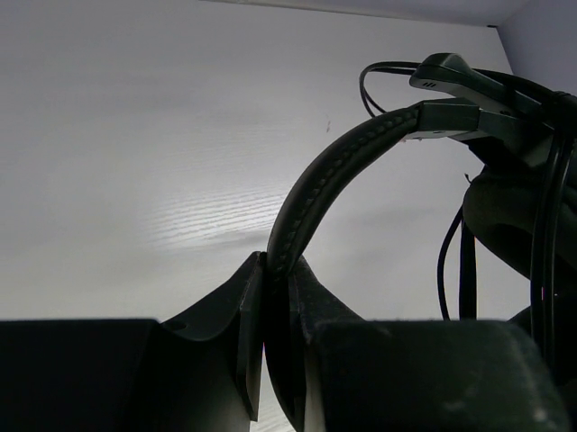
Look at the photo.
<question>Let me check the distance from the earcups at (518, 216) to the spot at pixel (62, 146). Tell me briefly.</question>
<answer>roughly 39.2 cm</answer>
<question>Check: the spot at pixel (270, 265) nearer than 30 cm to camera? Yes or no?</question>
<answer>Yes</answer>
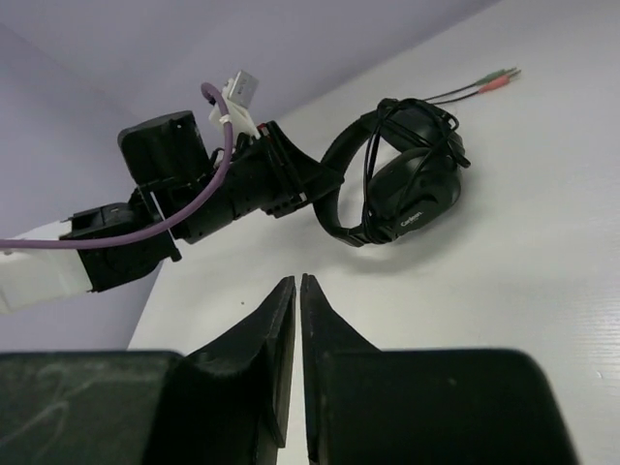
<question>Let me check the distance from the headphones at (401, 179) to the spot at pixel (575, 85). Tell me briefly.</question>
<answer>roughly 19.5 cm</answer>
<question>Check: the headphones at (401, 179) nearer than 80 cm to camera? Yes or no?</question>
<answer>Yes</answer>
